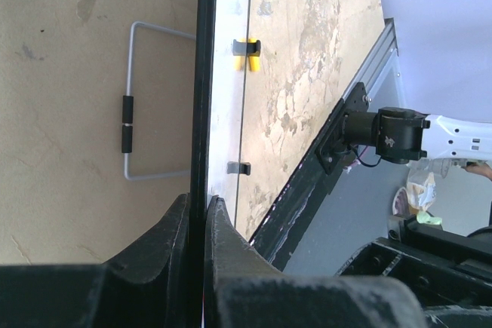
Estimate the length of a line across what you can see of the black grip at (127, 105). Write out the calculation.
Actual span ≈ 2.6 cm
Opposite edges: (127, 96), (127, 123)
Span in the image = 123 − 96 = 27 px
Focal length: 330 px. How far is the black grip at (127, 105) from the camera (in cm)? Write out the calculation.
Depth = focal length × actual span / span in the image = 330 × 2.6 / 27 = 31.8 cm
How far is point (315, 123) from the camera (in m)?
0.569
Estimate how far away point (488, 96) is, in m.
0.722
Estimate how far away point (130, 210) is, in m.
0.334
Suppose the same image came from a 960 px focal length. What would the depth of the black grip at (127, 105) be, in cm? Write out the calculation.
Depth = focal length × actual span / span in the image = 960 × 2.6 / 27 = 92.4 cm
